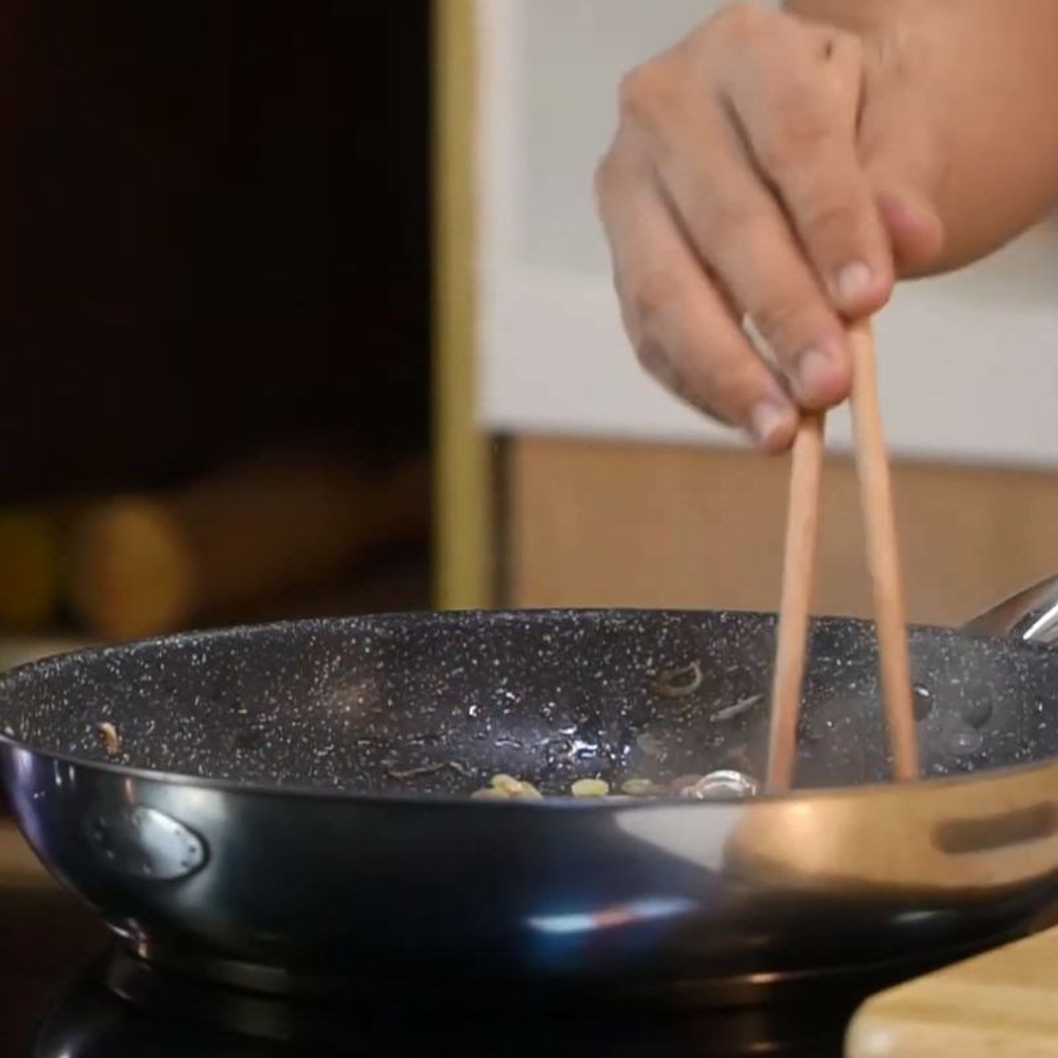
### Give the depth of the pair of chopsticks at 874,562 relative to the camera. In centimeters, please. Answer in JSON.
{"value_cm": 91.2}

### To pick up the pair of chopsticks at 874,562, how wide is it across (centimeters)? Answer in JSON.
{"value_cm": 2.9}

